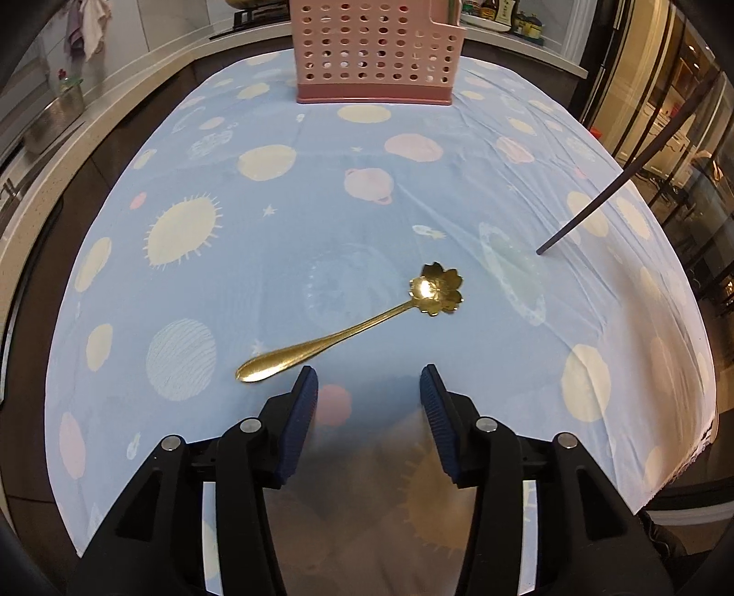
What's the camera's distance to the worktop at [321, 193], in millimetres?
182 mm
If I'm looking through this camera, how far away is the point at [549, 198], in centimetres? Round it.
20 cm
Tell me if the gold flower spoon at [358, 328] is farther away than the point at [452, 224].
No
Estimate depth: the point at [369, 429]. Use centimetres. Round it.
12 cm
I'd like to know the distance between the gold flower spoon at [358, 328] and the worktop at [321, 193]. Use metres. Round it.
0.10 m
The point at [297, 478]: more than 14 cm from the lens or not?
No
